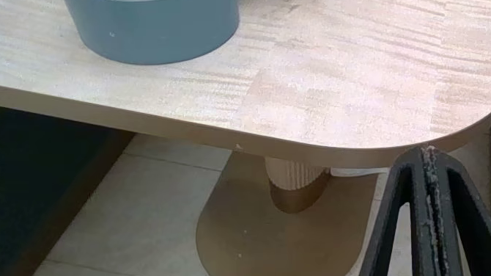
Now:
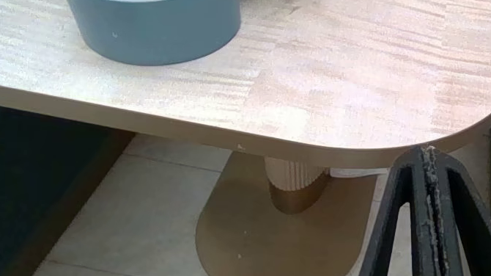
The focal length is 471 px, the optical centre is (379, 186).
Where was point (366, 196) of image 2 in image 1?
[367, 195]
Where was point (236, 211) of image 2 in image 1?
[236, 211]
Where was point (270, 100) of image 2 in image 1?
[268, 99]
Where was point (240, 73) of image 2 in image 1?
[238, 72]
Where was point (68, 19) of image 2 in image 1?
[65, 18]
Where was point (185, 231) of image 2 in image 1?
[186, 230]
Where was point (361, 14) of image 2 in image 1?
[360, 12]
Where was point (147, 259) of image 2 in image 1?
[147, 258]
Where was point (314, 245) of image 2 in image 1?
[315, 244]
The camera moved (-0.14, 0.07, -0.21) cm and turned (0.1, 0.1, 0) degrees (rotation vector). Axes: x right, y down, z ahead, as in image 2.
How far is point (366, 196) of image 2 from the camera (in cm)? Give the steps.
Match in image 1: (367, 195)
Lens distortion: small
Corrected for the turn = (367, 195) rotated by (-0.1, -0.1, 0) degrees = (366, 196)
Shift in x = 366 − 366 = 0 px, too small to triangulate
Estimated depth ≈ 120.3 cm
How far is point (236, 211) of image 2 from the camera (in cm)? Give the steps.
Match in image 1: (236, 211)
Lens distortion: small
Corrected for the turn = (236, 211) rotated by (-0.1, -0.1, 0) degrees = (235, 212)
Shift in x = 235 − 236 = -1 px, too small to triangulate
Estimated depth ≈ 113.1 cm
